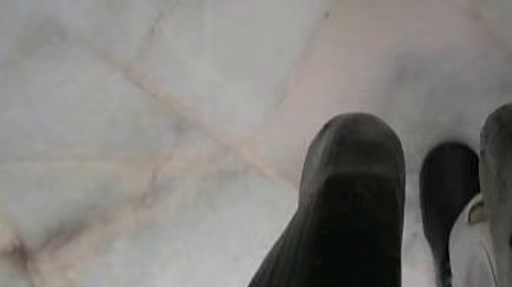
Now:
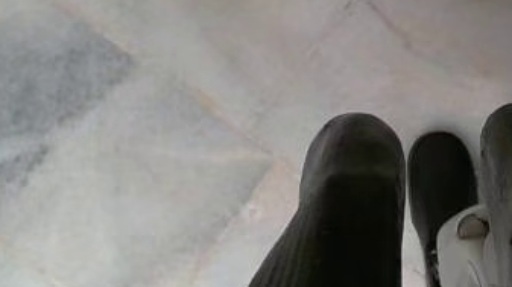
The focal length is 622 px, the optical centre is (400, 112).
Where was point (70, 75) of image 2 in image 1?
out of view
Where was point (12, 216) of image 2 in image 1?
out of view
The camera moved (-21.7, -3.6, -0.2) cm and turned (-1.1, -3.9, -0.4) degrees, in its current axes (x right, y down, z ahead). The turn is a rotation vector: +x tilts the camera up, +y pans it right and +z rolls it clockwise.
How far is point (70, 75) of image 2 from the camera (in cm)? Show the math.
Same point in image 1: out of view, so can't triangulate
Estimated depth ≈ 65.2 cm
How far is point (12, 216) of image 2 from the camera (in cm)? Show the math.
Same point in image 1: out of view, so can't triangulate
Estimated depth ≈ 65.7 cm
